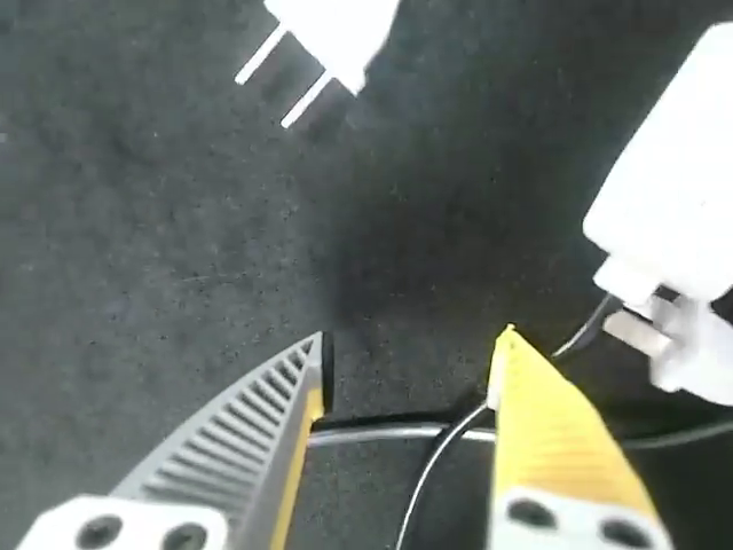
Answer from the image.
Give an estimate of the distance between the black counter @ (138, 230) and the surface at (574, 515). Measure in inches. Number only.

4.3

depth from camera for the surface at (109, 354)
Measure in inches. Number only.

5.4

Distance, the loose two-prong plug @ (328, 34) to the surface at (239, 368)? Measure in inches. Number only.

3.3

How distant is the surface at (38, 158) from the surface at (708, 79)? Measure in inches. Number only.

5.5

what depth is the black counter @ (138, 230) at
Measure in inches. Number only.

5.0

